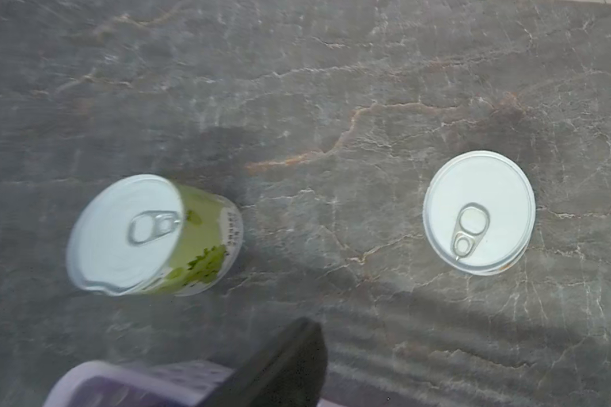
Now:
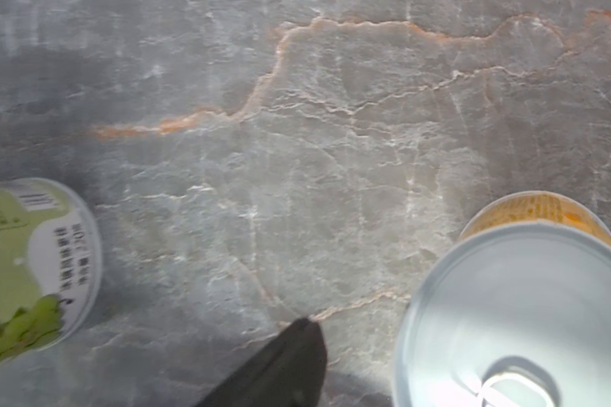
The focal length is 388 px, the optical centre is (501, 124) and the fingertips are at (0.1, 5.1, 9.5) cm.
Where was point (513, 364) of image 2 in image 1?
[471, 205]
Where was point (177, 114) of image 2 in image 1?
[295, 154]
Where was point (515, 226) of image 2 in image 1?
[471, 155]
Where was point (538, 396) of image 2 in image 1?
[481, 217]
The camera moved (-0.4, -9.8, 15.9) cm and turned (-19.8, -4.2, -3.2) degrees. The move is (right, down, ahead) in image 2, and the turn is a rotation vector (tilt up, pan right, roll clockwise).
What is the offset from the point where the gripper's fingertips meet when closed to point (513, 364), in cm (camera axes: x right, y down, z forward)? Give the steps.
Match in image 1: (471, 205)
Lens distortion: small
Without the rotation = (471, 205) rotated by (19.8, 4.2, 3.2) degrees = (499, 68)
Parallax in y = 68 − 364 = -296 px
Pixels from centre = 68 − 124 = -56 px
Depth = (focal length × move down − pixels from centre × move ahead) / parallax = (388 × (-9.8) − (-56) × 15.9) / (-296) = (-3802.4 − (-890.4)) / (-296) = -2912 / (-296) = 9.8 cm
Right of the camera ≈ 0.3 cm
Down from the camera ≈ 5.7 cm
Offset = (right, down, depth) − fingertips = (0.3, 5.7, 9.8) − (0.1, 5.1, 9.5) = (0.2, 0.6, 0.3) cm
Would the fingertips close on that exact spot? yes
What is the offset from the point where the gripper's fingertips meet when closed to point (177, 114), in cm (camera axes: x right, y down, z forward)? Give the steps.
Match in image 1: (295, 154)
Lens distortion: small
Without the rotation = (295, 154) rotated by (19.8, 4.2, 3.2) degrees = (326, 8)
Parallax in x = 326 − 177 = 149 px
Pixels from centre = 326 − 501 = -175 px
Depth = (focal length × move right − pixels from centre × move ahead) / parallax = (388 × (-0.4) − (-175) × 15.9) / 149 = (-155.2 − (-2782.5)) / 149 = 2627.3 / 149 = 17.6 cm
Right of the camera = (x − centre x) × depth / focal length = (177 − 501) × 17.6 / 388 = -14.7 cm
Down from the camera = (y − centre y) × depth / focal length = (114 − 124) × 17.6 / 388 = -0.5 cm
Offset = (right, down, depth) − fingertips = (-14.7, -0.5, 17.6) − (0.1, 5.1, 9.5) = (-14.8, -5.6, 8.1) cm
Would the fingertips close on that exact spot? no
